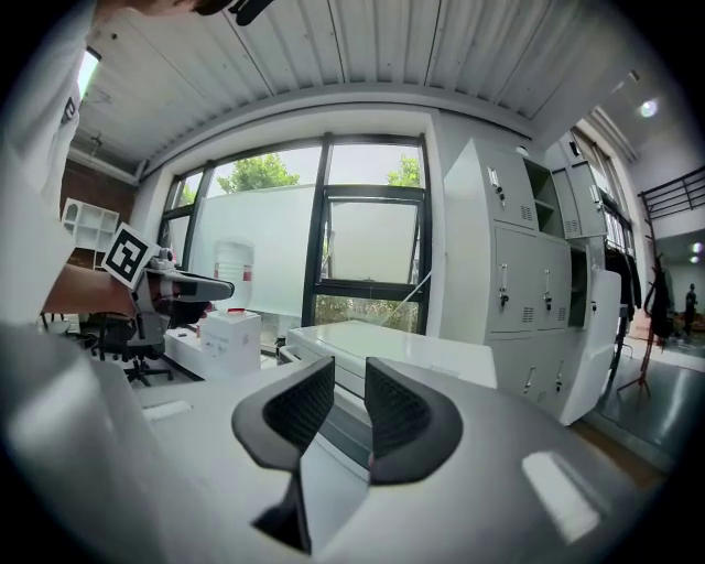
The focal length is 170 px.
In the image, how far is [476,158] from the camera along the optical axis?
1.768ft

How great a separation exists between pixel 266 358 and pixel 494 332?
61.05 inches

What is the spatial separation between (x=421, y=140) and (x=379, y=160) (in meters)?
0.437

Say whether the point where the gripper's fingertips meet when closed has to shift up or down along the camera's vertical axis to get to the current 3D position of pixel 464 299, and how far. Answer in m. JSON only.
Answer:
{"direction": "down", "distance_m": 0.043}

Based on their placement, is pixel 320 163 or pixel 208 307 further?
pixel 320 163

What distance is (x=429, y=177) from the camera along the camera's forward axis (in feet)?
3.809

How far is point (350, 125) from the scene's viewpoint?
1198 mm

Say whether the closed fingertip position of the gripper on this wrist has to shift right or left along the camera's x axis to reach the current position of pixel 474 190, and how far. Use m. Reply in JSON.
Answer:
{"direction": "right", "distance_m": 0.568}

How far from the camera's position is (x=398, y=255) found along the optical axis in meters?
1.378

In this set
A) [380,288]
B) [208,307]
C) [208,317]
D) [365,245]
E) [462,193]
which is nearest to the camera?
[208,307]

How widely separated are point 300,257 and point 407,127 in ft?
4.935

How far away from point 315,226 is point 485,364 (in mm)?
1296

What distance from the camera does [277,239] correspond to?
4.566 feet

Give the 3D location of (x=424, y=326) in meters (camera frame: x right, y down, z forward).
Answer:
(0.558, 0.355, 1.147)

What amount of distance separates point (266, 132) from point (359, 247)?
1494 mm

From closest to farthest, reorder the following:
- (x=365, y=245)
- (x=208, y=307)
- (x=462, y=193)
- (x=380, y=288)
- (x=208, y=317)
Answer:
(x=208, y=307) < (x=462, y=193) < (x=208, y=317) < (x=380, y=288) < (x=365, y=245)

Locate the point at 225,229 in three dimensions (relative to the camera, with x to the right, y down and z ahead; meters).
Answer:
(-1.293, -0.511, 1.490)

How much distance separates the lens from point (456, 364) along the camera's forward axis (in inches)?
8.97

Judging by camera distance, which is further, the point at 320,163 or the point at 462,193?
the point at 320,163

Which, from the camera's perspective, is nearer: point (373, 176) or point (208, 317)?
point (208, 317)

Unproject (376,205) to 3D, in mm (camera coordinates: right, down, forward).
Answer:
(235, -625, 1358)

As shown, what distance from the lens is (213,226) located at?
1526 mm

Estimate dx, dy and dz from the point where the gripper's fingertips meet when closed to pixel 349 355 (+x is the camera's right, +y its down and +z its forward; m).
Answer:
(0.009, 0.076, 0.159)

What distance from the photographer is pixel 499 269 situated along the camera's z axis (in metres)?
0.508

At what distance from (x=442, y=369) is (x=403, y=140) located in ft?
5.944

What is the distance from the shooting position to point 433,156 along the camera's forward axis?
3.399 ft

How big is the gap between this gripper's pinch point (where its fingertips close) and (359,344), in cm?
23.1
